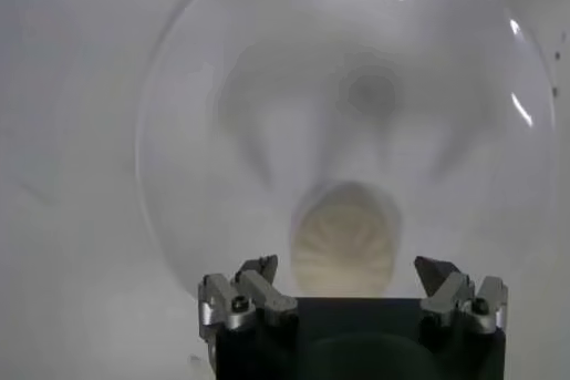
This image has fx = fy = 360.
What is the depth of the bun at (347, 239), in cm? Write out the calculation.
Actual size ≈ 8.8 cm
Opposite edges: (291, 239), (397, 239)
Apparent size = 397 − 291 = 106 px
Distance = focal length × actual size / apparent size = 360 × 8.8 / 106 = 29.9 cm
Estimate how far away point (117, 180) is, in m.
0.269
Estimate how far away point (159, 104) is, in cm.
24.7
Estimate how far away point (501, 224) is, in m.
0.312
